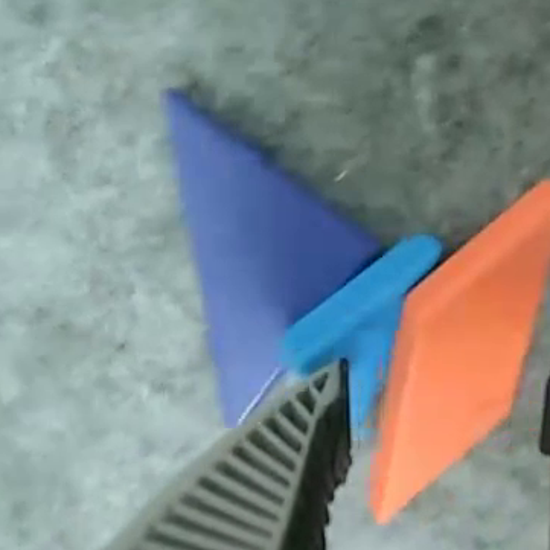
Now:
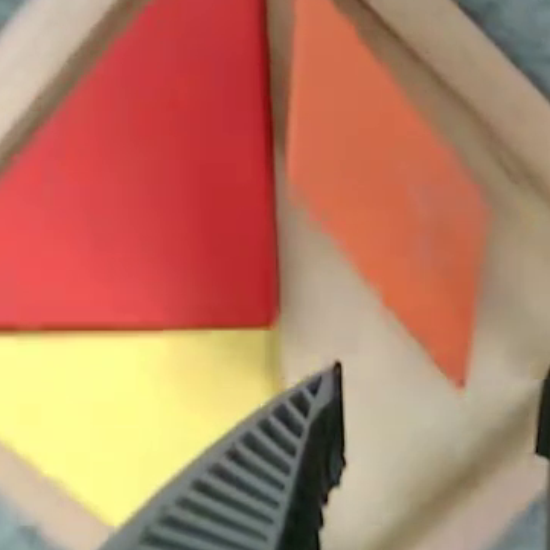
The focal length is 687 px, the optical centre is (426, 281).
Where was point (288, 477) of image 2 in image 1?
on the gripper
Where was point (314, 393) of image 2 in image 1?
on the gripper
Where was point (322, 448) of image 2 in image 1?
on the gripper
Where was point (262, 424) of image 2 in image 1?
on the gripper
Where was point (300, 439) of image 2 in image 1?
on the gripper
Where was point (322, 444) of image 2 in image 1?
on the gripper
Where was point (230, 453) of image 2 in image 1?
on the gripper
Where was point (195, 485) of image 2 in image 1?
on the gripper
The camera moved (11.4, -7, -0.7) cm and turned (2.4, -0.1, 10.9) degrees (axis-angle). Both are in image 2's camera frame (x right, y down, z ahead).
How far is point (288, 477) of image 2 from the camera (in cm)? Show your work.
Same point in image 1: it moves with the camera, so can't triangulate
Estimated depth ≈ 9.5 cm
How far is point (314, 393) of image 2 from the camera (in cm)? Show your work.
Same point in image 1: it moves with the camera, so can't triangulate
Estimated depth ≈ 11.4 cm
